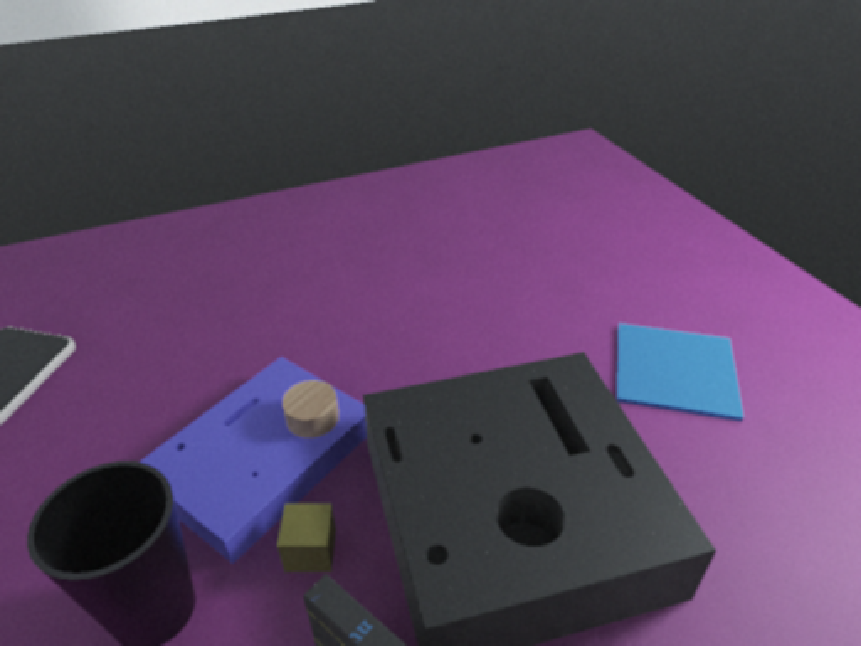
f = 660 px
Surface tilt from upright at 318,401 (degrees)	90
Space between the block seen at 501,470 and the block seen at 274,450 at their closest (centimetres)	0.6
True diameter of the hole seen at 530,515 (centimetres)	4.0
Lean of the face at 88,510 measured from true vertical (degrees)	6
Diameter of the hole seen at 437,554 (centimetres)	1.2
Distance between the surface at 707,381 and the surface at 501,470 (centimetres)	22.3
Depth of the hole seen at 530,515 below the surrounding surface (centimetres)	3.7
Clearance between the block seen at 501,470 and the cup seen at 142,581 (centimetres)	11.6
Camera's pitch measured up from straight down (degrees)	50
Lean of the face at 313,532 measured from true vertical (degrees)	90
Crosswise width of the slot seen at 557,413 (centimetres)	1.5
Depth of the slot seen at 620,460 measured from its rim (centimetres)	0.6
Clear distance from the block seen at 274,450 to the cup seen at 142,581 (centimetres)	2.1
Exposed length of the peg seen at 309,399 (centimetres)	1.9
